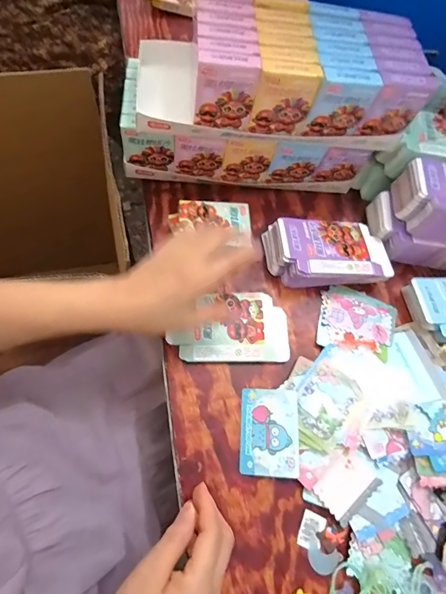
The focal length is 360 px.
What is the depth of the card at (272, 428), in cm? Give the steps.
Endpoints: (269, 389), (268, 477)
Real size ~ 9.8 cm
Apparent size = sqrt((269 - 268)**2 + (477 - 389)**2) = 88 px
Depth = focal length * real size / apparent size = 360 * 9.8 / 88 = 40.1 cm
